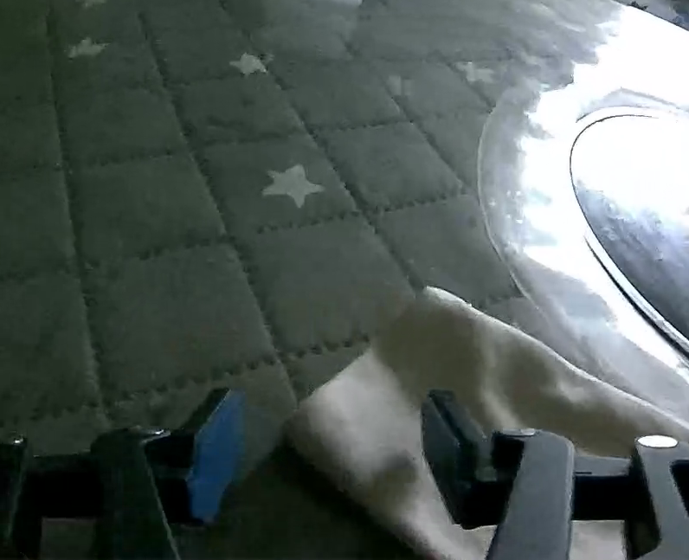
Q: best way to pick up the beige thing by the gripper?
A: Pinch a raised fold or edge gently and lift slowly so it doesn't drag on the surface below.
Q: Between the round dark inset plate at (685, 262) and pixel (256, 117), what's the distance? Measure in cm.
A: 21.5 cm.
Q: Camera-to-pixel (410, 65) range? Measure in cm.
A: 35.3 cm.
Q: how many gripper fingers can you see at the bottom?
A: There are two gripper fingers in view.
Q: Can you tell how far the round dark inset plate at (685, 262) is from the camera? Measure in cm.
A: 27.6 cm.
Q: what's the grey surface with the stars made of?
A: Soft quilted fabric
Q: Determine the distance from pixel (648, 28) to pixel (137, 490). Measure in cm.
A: 58.8 cm.
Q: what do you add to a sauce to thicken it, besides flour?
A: Cornstarch mixed with cold water
